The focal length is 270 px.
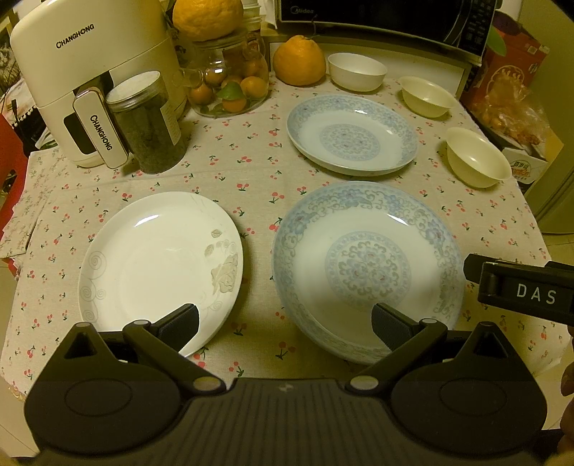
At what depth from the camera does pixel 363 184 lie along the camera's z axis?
0.258 metres

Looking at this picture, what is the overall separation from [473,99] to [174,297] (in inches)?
35.41

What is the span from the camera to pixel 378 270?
232 millimetres

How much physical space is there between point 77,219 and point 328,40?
0.549 metres

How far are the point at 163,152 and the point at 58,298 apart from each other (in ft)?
0.733

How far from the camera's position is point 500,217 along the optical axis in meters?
0.275

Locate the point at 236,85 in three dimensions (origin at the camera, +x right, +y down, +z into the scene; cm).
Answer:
(-7.0, -23.0, 33.6)

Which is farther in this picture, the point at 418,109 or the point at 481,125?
the point at 481,125

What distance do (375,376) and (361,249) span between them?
0.626ft

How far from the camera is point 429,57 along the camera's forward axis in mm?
423

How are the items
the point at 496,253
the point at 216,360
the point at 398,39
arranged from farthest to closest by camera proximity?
the point at 398,39, the point at 496,253, the point at 216,360

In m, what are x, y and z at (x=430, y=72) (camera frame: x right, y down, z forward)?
(0.340, -0.399, 0.456)

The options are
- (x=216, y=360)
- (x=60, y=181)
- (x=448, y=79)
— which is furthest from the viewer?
(x=448, y=79)

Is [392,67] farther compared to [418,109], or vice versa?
[392,67]

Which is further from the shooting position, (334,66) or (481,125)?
(481,125)

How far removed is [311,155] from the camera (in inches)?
11.34

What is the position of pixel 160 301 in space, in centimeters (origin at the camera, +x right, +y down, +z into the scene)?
(-11.4, 5.3, 22.3)

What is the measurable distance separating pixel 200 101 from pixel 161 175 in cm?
14.2

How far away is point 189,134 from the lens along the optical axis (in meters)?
0.353

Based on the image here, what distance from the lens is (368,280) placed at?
0.228m

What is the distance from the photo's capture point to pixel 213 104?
1.195 feet

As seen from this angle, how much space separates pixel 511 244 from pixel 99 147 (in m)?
0.535

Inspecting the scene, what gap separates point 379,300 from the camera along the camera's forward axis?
8.60 inches
